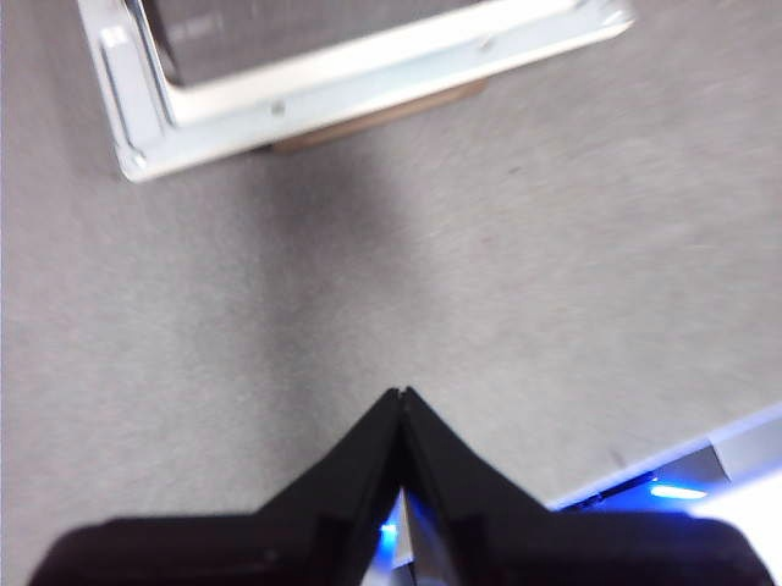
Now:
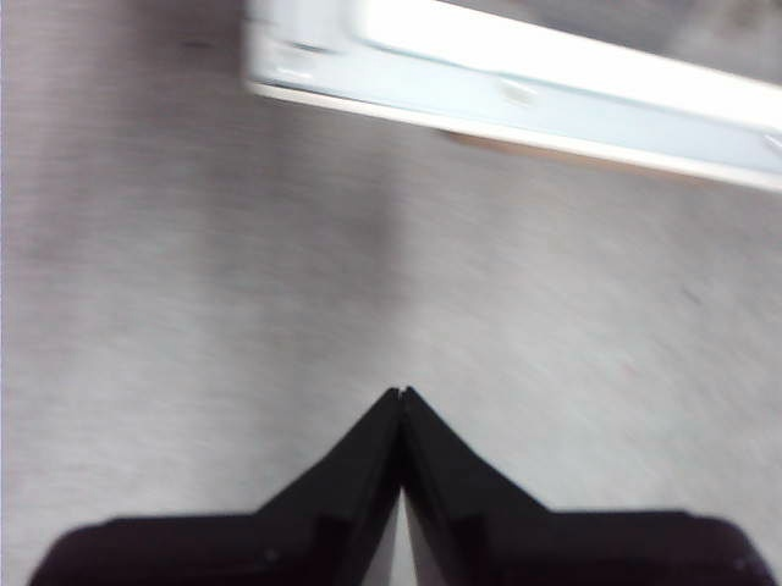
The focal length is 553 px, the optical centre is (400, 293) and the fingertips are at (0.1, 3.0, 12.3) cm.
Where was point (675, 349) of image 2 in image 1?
[517, 211]
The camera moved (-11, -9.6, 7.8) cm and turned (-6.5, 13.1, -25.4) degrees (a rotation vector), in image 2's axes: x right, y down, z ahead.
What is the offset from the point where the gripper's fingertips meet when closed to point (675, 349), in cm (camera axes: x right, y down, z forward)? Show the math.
In image 1: (517, 211)
Lens distortion: small
Without the rotation = (517, 211) rotated by (6.5, -13.1, 25.4) degrees = (431, 181)
Parallax in x = 431 − 675 = -244 px
Pixels from centre = 431 − 400 = 31 px
Depth = (focal length × move right − pixels from centre × move ahead) / parallax = (553 × (-11) − 31 × 7.8) / (-244) = (-6083 − 241.8) / (-244) = -6324.8 / (-244) = 25.9 cm
Right of the camera = (x − centre x) × depth / focal length = (675 − 400) × 25.9 / 553 = 12.9 cm
Down from the camera = (y − centre y) × depth / focal length = (349 − 293) × 25.9 / 553 = 2.6 cm
Offset = (right, down, depth) − fingertips = (12.9, 2.6, 25.9) − (0.1, 3.0, 12.3) = (12.8, -0.4, 13.6) cm
Would closing now pinch that exact spot? no
